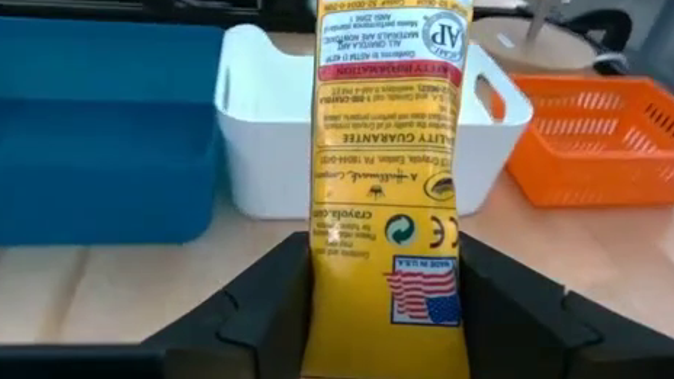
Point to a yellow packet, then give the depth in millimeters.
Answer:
(390, 124), 91 millimeters

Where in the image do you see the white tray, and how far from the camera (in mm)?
[270, 137], 261 mm

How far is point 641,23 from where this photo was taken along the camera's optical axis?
117.65 inches

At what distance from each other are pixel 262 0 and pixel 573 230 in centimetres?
40.9

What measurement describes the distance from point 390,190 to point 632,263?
0.29 metres

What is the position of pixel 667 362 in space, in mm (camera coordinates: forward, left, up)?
(45, -31, -16)

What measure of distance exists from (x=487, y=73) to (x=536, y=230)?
0.12 meters

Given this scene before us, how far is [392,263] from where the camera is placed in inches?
3.54

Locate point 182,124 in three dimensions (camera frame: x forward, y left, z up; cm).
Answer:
(38.0, 12.6, 5.4)

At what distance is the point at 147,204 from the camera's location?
0.26m

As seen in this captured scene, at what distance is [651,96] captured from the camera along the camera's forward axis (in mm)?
396

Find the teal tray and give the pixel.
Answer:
[23,124]

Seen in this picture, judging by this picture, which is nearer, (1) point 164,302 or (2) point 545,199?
(1) point 164,302

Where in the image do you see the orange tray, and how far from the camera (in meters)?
(619, 131), 0.419 meters

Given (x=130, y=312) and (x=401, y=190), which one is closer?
(x=401, y=190)

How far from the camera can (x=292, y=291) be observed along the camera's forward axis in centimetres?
7.9

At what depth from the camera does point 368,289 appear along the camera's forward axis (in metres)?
0.09

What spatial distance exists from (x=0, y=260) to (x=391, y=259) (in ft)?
0.87

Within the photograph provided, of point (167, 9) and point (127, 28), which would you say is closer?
point (127, 28)

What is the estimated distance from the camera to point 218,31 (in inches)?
14.60

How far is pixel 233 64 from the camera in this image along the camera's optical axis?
338 millimetres
